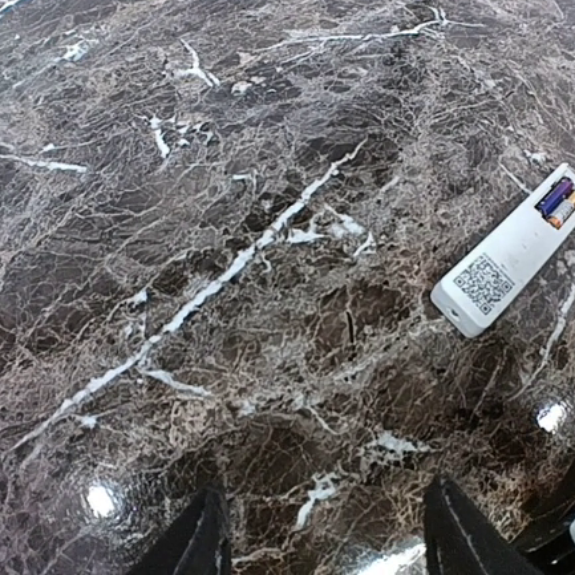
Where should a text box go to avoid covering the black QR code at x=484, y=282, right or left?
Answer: left
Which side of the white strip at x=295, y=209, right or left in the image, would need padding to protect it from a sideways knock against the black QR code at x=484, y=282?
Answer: right
